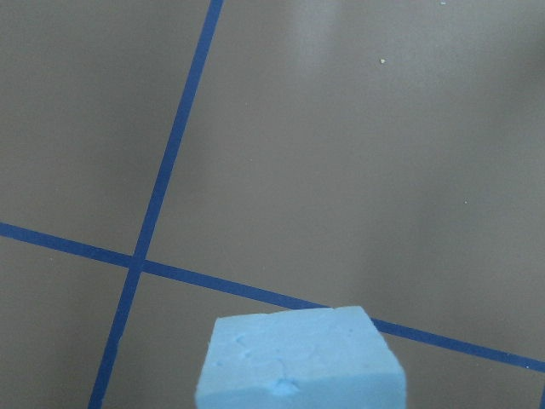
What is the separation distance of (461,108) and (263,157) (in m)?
0.191

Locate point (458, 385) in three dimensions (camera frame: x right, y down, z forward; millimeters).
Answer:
(171, 165, 363)

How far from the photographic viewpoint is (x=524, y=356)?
37.4cm

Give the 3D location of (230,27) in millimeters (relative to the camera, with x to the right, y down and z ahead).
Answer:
(-36, -151, 334)

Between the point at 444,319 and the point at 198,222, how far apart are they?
23.8cm

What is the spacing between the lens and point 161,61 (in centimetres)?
32.5

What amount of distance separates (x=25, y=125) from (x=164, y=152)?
107 millimetres

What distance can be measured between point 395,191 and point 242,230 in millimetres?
142

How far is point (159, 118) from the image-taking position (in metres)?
0.324

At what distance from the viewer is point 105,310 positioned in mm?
316

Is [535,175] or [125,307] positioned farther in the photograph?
[535,175]

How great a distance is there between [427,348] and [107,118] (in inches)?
13.44

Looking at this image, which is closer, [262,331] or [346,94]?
[262,331]

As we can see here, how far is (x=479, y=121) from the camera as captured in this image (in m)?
0.369

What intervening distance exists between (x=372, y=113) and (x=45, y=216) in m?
0.286

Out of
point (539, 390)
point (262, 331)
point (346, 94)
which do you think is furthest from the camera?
point (539, 390)

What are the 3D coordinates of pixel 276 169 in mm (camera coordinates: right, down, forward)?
(3, -32, 339)

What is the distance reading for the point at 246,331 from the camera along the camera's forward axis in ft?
0.376

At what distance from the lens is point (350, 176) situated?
349 mm

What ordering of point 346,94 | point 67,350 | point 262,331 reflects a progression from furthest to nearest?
point 346,94 > point 67,350 > point 262,331

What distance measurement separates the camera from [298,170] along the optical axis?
0.342 metres

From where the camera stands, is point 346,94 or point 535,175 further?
point 535,175

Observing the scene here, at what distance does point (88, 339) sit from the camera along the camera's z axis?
0.313m
